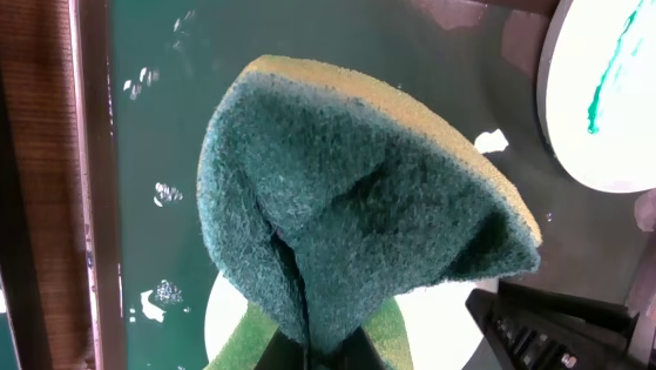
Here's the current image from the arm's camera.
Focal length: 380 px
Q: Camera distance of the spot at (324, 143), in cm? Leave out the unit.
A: 6.8
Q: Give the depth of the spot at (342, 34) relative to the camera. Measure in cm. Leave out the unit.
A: 19.7
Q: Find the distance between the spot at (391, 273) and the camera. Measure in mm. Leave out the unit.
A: 74
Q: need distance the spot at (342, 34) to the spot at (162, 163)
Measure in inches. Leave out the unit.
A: 4.5
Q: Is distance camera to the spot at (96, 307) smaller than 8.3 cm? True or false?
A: False.
